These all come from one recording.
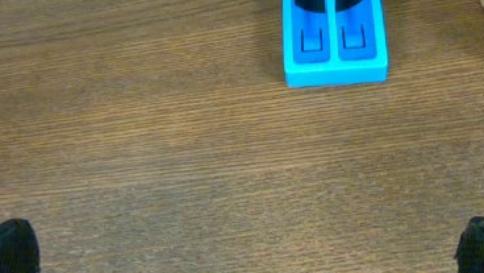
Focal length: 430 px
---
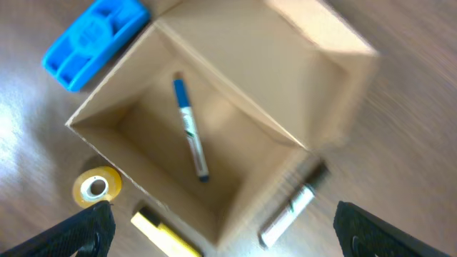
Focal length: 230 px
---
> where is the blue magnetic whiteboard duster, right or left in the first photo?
right
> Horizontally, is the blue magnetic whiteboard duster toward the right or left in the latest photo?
left
